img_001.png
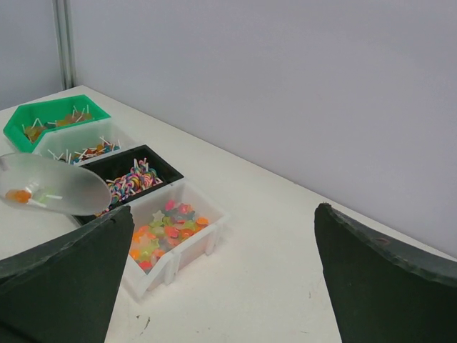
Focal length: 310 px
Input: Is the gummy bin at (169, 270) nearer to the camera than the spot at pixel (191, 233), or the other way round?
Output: Weighing the spot at pixel (191, 233) against the gummy bin at (169, 270) for camera distance, the nearer is the gummy bin at (169, 270).
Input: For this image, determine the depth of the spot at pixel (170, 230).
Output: From the lens, the spot at pixel (170, 230) is about 0.529 m away.
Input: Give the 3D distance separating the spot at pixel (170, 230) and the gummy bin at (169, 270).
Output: The 3D distance between the spot at pixel (170, 230) and the gummy bin at (169, 270) comes to 0.098 m.
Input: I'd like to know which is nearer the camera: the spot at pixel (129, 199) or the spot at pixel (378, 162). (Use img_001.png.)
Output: Measured from the camera, the closer of the spot at pixel (129, 199) and the spot at pixel (378, 162) is the spot at pixel (129, 199).
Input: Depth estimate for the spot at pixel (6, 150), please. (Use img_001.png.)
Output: The spot at pixel (6, 150) lies at roughly 0.634 m from the camera.
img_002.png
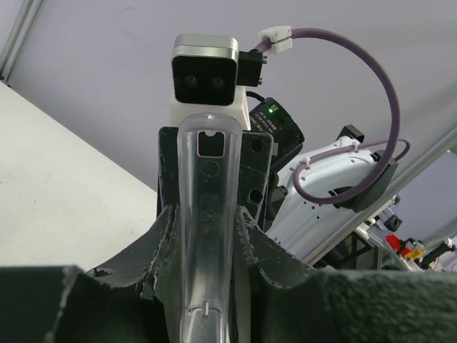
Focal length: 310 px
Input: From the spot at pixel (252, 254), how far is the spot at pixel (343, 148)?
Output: Taking depth into account, the spot at pixel (252, 254) and the spot at pixel (343, 148) are 0.414 m apart.
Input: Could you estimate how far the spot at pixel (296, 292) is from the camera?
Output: The camera is separated from the spot at pixel (296, 292) by 0.040 m.
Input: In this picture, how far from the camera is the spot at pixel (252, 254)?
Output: Measured from the camera, the spot at pixel (252, 254) is 0.086 m away.
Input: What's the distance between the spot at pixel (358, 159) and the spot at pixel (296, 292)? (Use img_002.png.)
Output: A straight line from the spot at pixel (358, 159) to the spot at pixel (296, 292) would be 0.455 m long.
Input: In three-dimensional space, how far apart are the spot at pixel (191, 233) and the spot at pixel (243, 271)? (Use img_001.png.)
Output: The segment joining the spot at pixel (191, 233) and the spot at pixel (243, 271) has a length of 0.108 m.
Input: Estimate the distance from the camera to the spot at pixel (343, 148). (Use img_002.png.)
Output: The distance from the camera to the spot at pixel (343, 148) comes out to 0.463 m.
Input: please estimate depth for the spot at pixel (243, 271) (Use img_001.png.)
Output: The distance from the camera to the spot at pixel (243, 271) is 0.520 m.
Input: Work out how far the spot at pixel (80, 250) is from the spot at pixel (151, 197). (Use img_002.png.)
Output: The actual distance between the spot at pixel (80, 250) and the spot at pixel (151, 197) is close to 0.298 m.
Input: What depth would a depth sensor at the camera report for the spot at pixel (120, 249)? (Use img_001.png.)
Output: In camera coordinates, the spot at pixel (120, 249) has a depth of 0.130 m.
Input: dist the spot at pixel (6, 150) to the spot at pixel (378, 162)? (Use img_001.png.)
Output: The distance of the spot at pixel (6, 150) from the spot at pixel (378, 162) is about 0.771 m.
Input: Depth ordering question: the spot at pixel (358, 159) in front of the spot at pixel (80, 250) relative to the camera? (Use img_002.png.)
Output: yes
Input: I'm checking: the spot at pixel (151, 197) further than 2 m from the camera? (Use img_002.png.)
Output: no
